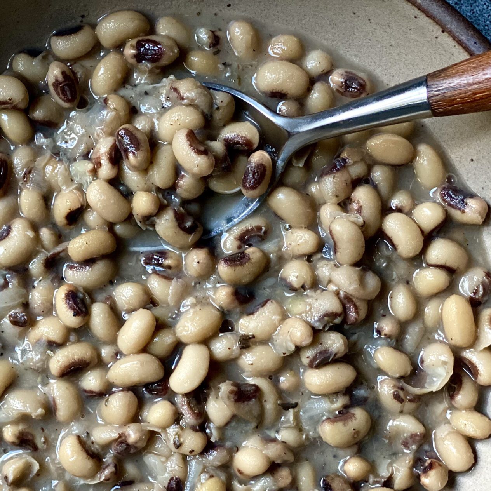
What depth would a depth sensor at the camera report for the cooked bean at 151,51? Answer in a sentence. The distance from the camera to the cooked bean at 151,51 is 22cm.
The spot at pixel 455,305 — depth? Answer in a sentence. From where the picture was taken, the spot at pixel 455,305 is about 22cm away.
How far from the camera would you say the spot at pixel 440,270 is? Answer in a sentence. The distance from the camera to the spot at pixel 440,270 is 23cm.
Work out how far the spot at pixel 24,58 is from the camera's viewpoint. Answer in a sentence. The estimated depth of the spot at pixel 24,58 from the camera is 23cm.
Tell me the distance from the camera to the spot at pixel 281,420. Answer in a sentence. From where the picture was taken, the spot at pixel 281,420 is about 23cm away.
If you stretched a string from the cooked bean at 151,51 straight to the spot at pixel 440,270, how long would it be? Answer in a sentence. The distance from the cooked bean at 151,51 to the spot at pixel 440,270 is 8cm.
